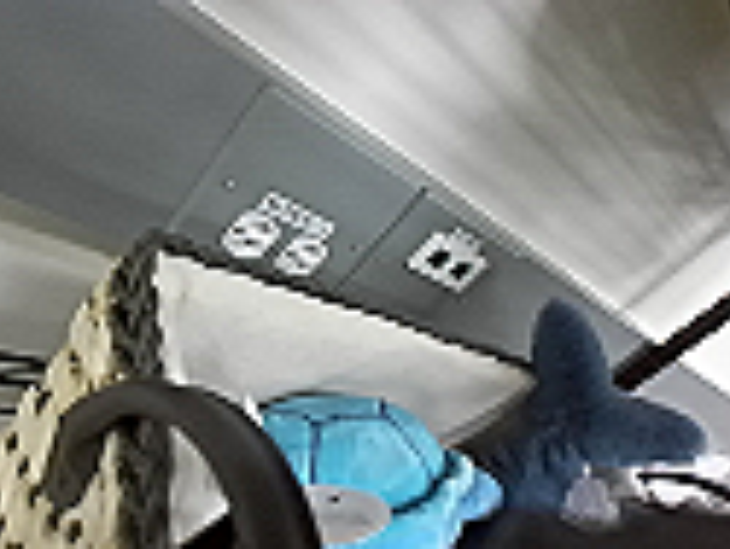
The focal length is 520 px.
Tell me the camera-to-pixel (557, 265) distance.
53.0 cm
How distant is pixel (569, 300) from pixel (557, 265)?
4.3 cm
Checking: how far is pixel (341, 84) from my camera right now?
32.4 cm
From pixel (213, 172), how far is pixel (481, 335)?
29.8 cm
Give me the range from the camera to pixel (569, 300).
50.2 cm
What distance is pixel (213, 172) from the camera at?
28.3 cm
